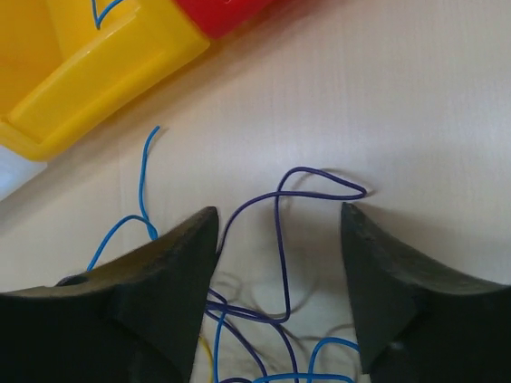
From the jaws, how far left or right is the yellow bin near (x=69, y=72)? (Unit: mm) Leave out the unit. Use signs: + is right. -91
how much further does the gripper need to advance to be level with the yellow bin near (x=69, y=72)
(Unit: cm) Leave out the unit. 4.9
